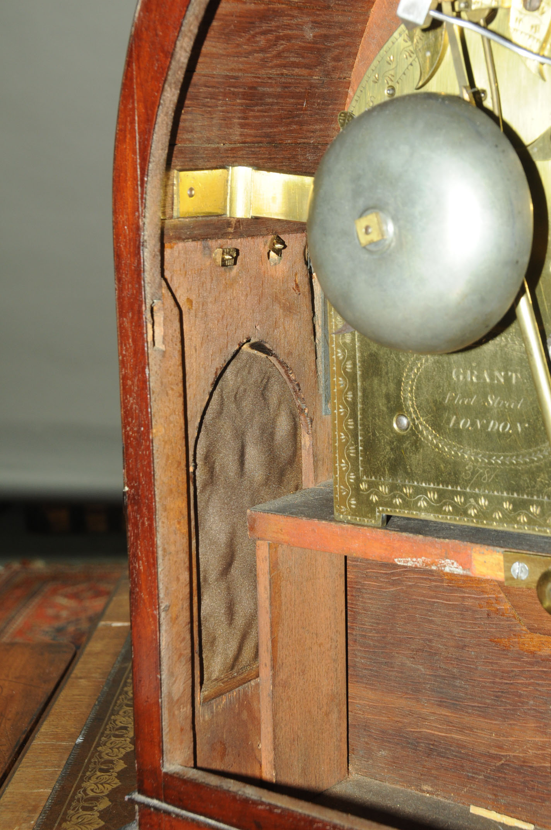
est. length of the arched fabric panel located at (226, 496) (mm) ... 172
gripper opening for the silver bell located at (420, 222) (mm) ... 96
the silver bell located at (420, 222) depth from viewpoint (mm) ... 513
